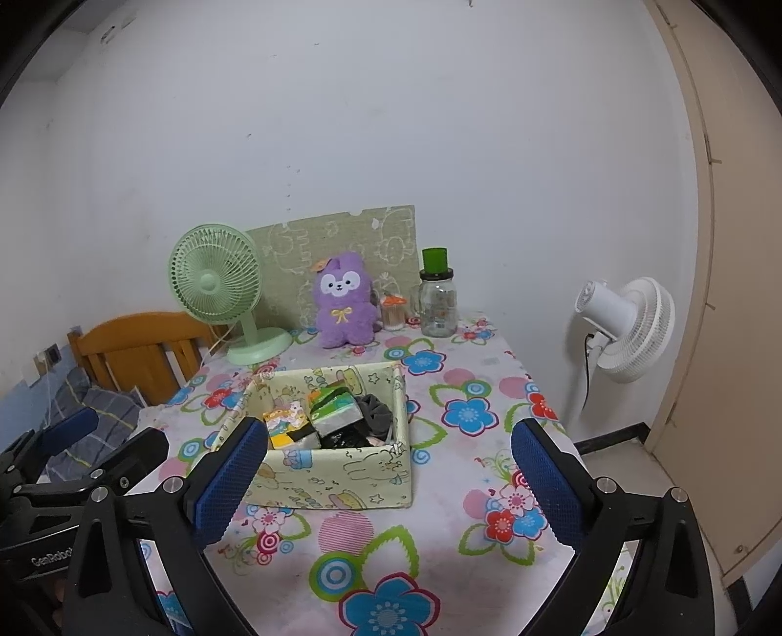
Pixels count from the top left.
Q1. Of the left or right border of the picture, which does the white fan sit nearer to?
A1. Right.

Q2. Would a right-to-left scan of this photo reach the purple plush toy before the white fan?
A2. No.

